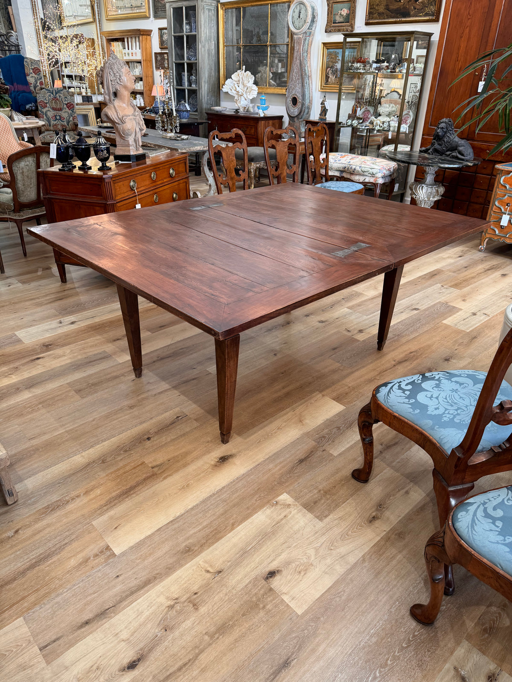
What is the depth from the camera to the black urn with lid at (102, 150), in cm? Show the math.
Edge pixels: (100, 130), (102, 171)
Physical span across the view ≈ 25.6 cm
Span in the image = √((102 - 100)² + (171 - 130)²) = 41 px
Focal length ≈ 470 px
Depth = focal length × physical span / span in the image = 470 × 25.6 / 41 = 293.5 cm
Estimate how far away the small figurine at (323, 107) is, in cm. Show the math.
Edge pixels: (325, 93), (320, 121)
Physical span across the view ≈ 33.4 cm
Span in the image = √((325 - 320)² + (121 - 93)²) = 28 px
Depth = focal length × physical span / span in the image = 470 × 33.4 / 28 = 560.6 cm
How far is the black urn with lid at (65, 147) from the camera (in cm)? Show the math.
Edge pixels: (62, 128), (70, 171)
Physical span across the view ≈ 27.1 cm
Span in the image = √((70 - 62)² + (171 - 128)²) = 44 px
Depth = focal length × physical span / span in the image = 470 × 27.1 / 44 = 289.5 cm
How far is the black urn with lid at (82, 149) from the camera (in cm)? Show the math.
Edge pixels: (81, 131), (82, 170)
Physical span across the view ≈ 25.2 cm
Span in the image = √((82 - 81)² + (170 - 131)²) = 39 px
Depth = focal length × physical span / span in the image = 470 × 25.2 / 39 = 303.7 cm
